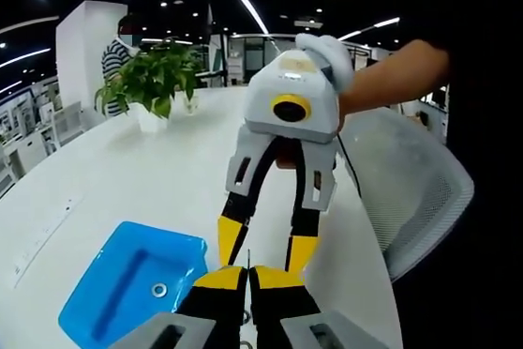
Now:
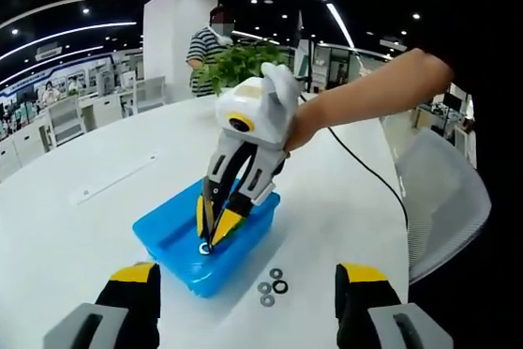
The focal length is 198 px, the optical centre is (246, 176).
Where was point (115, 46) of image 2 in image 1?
[33, 78]
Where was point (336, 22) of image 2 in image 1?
[248, 12]
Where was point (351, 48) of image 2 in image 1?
[265, 34]
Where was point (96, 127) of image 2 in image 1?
[24, 173]
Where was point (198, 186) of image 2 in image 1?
[109, 246]
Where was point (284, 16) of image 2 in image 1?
[195, 14]
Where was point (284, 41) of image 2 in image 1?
[197, 40]
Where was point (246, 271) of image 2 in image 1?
hidden
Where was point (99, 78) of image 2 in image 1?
[20, 117]
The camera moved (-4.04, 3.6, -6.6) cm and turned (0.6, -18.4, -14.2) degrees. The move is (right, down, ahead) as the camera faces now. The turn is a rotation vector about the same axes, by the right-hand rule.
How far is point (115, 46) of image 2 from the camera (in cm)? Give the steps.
Same point in image 1: (33, 78)
Lens distortion: too large to triangulate
Estimated depth ~ 340.7 cm
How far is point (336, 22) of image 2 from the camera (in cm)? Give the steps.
Same point in image 1: (248, 12)
Lens distortion: too large to triangulate
Estimated depth ~ 341.6 cm
